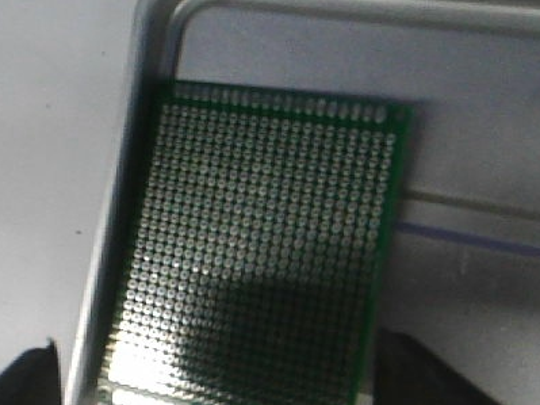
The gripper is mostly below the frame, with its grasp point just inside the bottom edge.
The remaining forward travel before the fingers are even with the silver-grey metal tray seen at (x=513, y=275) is 0.032 metres.
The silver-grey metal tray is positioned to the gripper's right.
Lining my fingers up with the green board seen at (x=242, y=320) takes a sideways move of 0.006 metres right.
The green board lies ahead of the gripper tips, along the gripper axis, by 0.041 metres.
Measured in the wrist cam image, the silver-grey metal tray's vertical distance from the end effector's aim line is 0.007 metres up.
